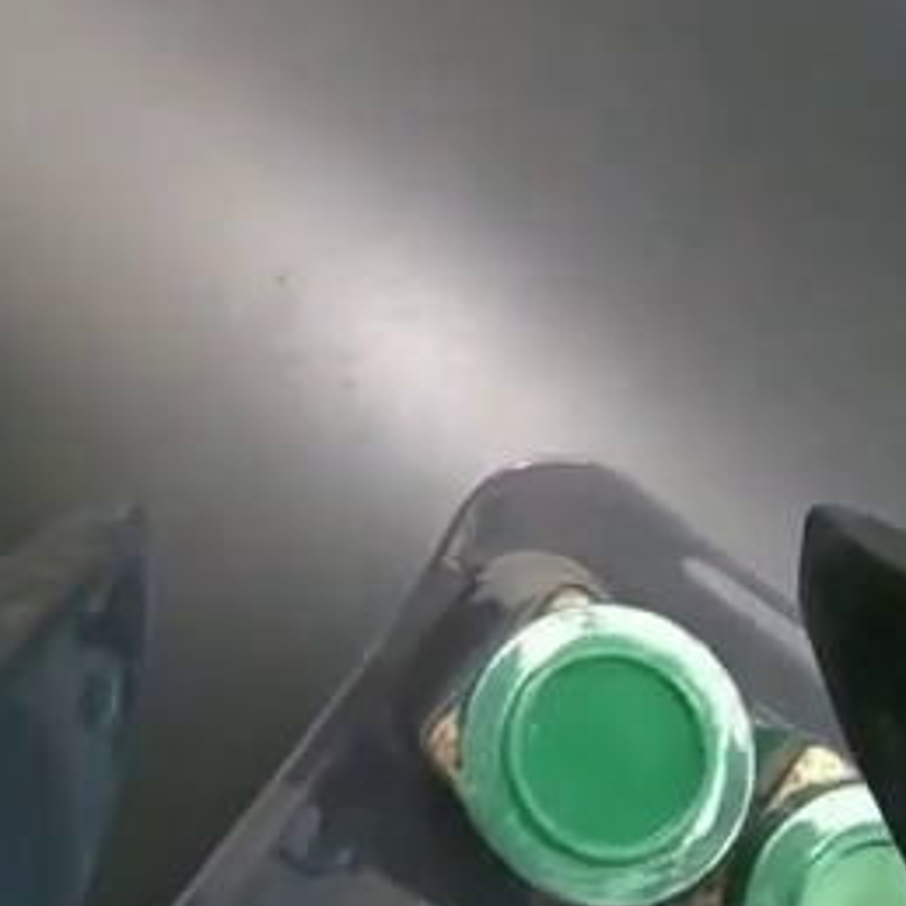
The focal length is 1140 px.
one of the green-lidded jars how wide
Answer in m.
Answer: 0.044 metres
